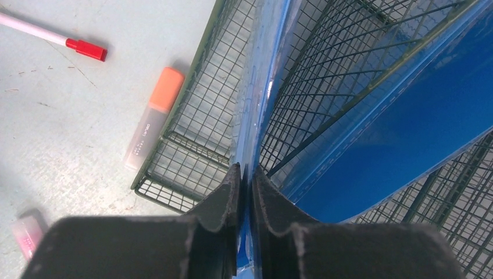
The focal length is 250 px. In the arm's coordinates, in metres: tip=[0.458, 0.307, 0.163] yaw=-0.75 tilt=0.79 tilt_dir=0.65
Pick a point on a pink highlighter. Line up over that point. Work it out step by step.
Pink highlighter: pixel (26, 229)
Going straight down, the gripper lands at: (225, 139)
Offset right in the picture ≈ -0.211 m
Offset up in the picture ≈ -0.091 m
Picture right, in the arm's axes = (cos(yaw), sin(yaw)) = (cos(-0.75), sin(-0.75)) = (0.732, -0.682)
Picture up, in the arm's axes = (-sin(yaw), cos(yaw)) = (0.682, 0.732)
Move = offset right × picture right + offset up × picture up = -0.211 × (0.732, -0.682) + (-0.091) × (0.682, 0.732) = (-0.217, 0.077) m
Goal = tip + move = (0.458, 0.307) + (-0.217, 0.077) = (0.241, 0.384) m
Distance to move = √((-0.217)² + 0.077²) = 0.230 m
Lined up to begin with (within 0.02 m)? 0.230 ≥ 0.02, so no
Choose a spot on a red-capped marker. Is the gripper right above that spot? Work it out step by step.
Red-capped marker: pixel (84, 47)
Going straight down, the gripper lands at: (225, 139)
Offset right in the picture ≈ -0.139 m
Offset up in the picture ≈ 0.095 m
Picture right, in the arm's axes = (cos(yaw), sin(yaw)) = (cos(-0.75), sin(-0.75)) = (0.732, -0.682)
Picture up, in the arm's axes = (-sin(yaw), cos(yaw)) = (0.682, 0.732)
Move = offset right × picture right + offset up × picture up = -0.139 × (0.732, -0.682) + 0.095 × (0.682, 0.732) = (-0.037, 0.164) m
Goal = tip + move = (0.458, 0.307) + (-0.037, 0.164) = (0.421, 0.471) m
Distance to move = √((-0.037)² + 0.164²) = 0.168 m
Lined up (within 0.02 m)? 0.168 ≥ 0.02, so no
